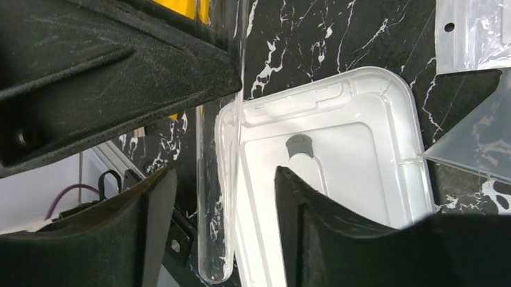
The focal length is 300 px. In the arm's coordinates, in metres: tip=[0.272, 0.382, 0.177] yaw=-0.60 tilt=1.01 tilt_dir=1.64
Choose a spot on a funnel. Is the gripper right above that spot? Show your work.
Funnel: at (482, 147)
Where the gripper would land: (354, 137)
Gap right in the picture ≈ 0.087 m
Gap up in the picture ≈ 0.001 m
Picture right, in the arm's axes = (cos(yaw), sin(yaw)) = (cos(-0.60), sin(-0.60)) = (0.825, -0.565)
Picture up, in the arm's axes = (-sin(yaw), cos(yaw)) = (0.565, 0.825)
Move = gap right × picture right + gap up × picture up = 0.087 × (0.825, -0.565) + 0.001 × (0.565, 0.825) = (0.072, -0.048) m
New position = tip + move = (0.272, 0.382) + (0.072, -0.048) = (0.344, 0.334) m
Distance to move = √(0.072² + (-0.048)²) = 0.087 m
Lined up (within 0.02 m)? 0.087 ≥ 0.02, so no
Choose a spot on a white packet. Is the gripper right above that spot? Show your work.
White packet: at (484, 33)
Where the gripper would land: (354, 137)
Gap right in the picture ≈ 0.083 m
Gap up in the picture ≈ 0.074 m
Picture right, in the arm's axes = (cos(yaw), sin(yaw)) = (cos(-0.60), sin(-0.60)) = (0.825, -0.565)
Picture up, in the arm's axes = (-sin(yaw), cos(yaw)) = (0.565, 0.825)
Move = gap right × picture right + gap up × picture up = 0.083 × (0.825, -0.565) + 0.074 × (0.565, 0.825) = (0.110, 0.014) m
New position = tip + move = (0.272, 0.382) + (0.110, 0.014) = (0.382, 0.396) m
Distance to move = √(0.110² + 0.014²) = 0.111 m
Lined up (within 0.02 m)? 0.111 ≥ 0.02, so no
